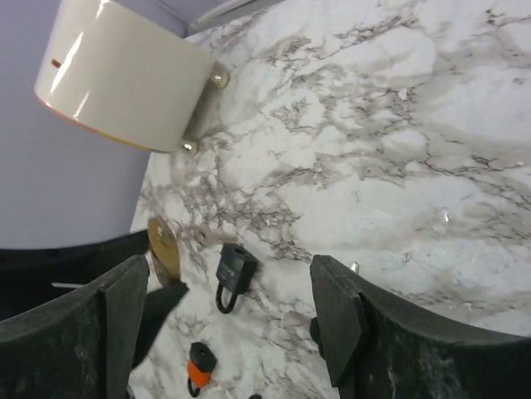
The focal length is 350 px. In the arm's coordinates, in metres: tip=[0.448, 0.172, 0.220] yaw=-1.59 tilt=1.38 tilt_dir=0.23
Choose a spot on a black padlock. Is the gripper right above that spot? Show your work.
Black padlock: at (237, 267)
Where the gripper would land: (440, 300)
Gap right in the image: about -0.218 m
Gap up in the image: about 0.065 m
Image right, in the arm's axes = (cos(yaw), sin(yaw)) = (cos(-1.59), sin(-1.59)) = (-0.019, -1.000)
Image up, in the arm's axes = (-sin(yaw), cos(yaw)) = (1.000, -0.019)
Move = gap right * image right + gap up * image up = -0.218 * (-0.019, -1.000) + 0.065 * (1.000, -0.019) = (0.069, 0.217) m
Target = tip + move = (0.448, 0.172) + (0.069, 0.217) = (0.517, 0.389) m
Distance to move = sqrt(0.069^2 + 0.217^2) = 0.228 m
Lined up (within 0.02 m)? 0.228 >= 0.02, so no
